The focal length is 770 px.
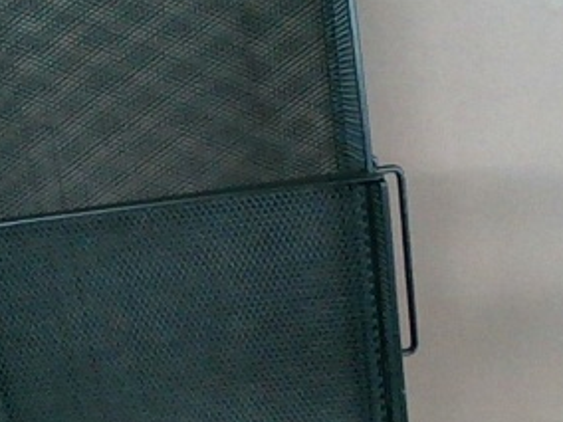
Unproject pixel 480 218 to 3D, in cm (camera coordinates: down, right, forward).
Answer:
(0.5, 12.4, 49.3)

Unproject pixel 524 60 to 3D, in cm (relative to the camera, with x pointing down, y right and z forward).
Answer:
(-9.0, 14.5, 47.8)

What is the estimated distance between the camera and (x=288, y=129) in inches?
18.73

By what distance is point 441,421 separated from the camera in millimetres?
514

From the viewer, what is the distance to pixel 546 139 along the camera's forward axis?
19.18 inches

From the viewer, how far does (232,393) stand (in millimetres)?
498

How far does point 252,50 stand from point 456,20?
0.403ft

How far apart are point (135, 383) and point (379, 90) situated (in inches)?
9.55

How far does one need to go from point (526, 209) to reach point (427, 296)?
0.268ft

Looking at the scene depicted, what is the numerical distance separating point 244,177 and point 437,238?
127 mm

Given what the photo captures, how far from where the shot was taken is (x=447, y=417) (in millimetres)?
514

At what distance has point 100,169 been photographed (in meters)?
0.474

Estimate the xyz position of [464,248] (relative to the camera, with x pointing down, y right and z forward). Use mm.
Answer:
(24, 115, 495)

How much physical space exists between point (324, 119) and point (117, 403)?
22.7 centimetres

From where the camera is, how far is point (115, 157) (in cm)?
47.3

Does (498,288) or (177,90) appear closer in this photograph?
(177,90)

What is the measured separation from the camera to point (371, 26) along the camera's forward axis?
0.470m

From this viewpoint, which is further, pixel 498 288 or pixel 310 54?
pixel 498 288

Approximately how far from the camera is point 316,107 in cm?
47.5

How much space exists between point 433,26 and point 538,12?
62 millimetres
